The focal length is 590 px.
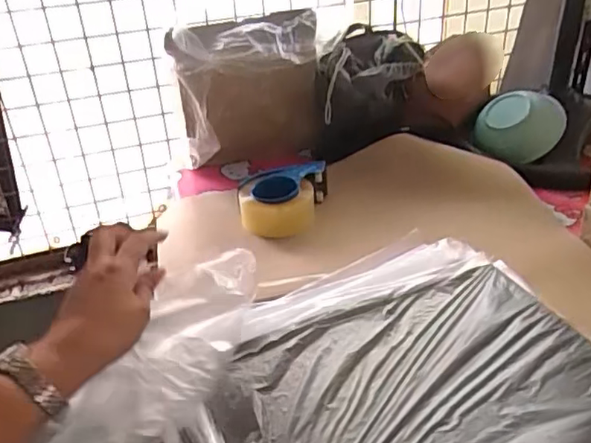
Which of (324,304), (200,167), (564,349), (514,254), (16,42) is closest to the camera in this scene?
(564,349)

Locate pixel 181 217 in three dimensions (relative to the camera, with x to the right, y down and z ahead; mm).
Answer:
(-208, -8, 1070)

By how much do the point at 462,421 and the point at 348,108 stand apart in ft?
2.396

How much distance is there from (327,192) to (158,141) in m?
0.367

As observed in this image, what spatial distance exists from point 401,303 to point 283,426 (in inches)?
7.95

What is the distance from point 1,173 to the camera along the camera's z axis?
1.113m

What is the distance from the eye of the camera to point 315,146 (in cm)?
116.2

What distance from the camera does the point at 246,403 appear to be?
0.542m

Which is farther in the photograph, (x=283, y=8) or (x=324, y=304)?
(x=283, y=8)

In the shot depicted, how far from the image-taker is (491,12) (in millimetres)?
1274

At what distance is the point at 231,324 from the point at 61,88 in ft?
2.175

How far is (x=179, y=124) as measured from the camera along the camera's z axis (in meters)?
1.152

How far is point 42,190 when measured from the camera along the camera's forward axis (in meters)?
1.140

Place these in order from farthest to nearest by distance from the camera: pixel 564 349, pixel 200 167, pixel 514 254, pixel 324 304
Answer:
pixel 200 167, pixel 514 254, pixel 324 304, pixel 564 349

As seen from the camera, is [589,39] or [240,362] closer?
[240,362]

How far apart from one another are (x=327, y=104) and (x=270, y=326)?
57.8 centimetres

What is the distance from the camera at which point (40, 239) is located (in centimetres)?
118.2

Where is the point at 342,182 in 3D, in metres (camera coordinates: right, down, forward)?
(0.083, -0.070, 1.043)

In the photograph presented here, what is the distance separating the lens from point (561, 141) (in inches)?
40.89

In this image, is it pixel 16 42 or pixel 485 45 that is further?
pixel 485 45

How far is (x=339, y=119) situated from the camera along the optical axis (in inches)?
44.29

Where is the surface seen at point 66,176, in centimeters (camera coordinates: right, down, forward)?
(-44.5, -8.8, 114.4)

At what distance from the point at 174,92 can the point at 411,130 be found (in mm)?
452
